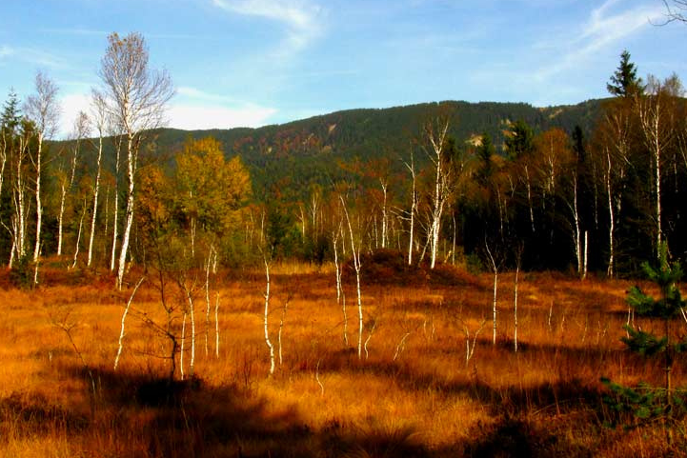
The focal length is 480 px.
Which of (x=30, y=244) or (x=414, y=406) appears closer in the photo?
(x=414, y=406)

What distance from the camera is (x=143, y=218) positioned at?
42.3 meters

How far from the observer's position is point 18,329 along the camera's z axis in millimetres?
11621

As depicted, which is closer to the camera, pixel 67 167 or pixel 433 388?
pixel 433 388

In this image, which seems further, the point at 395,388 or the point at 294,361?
the point at 294,361

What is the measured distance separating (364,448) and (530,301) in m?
15.6

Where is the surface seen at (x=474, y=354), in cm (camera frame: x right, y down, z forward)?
(222, 215, 822)

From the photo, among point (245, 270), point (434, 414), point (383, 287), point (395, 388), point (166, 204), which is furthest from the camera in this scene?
point (166, 204)

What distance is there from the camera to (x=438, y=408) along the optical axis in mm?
5544

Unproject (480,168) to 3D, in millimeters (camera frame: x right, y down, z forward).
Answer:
(14795, -6569, 52366)

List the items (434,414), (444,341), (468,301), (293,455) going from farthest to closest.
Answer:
1. (468,301)
2. (444,341)
3. (434,414)
4. (293,455)

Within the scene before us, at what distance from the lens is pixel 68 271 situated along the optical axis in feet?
75.9

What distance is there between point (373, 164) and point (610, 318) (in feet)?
57.1

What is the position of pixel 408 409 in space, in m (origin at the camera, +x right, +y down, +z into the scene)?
(0.74, 2.07, 5.48)

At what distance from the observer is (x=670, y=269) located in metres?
4.63

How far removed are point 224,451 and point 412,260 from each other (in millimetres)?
25905

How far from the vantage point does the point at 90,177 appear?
141 feet

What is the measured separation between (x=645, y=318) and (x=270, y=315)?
1025 centimetres

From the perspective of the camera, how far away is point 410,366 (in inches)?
297

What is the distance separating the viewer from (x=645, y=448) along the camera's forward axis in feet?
13.5

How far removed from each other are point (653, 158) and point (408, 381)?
2651 cm

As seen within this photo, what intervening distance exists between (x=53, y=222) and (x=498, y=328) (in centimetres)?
4506

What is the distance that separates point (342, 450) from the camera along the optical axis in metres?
4.40
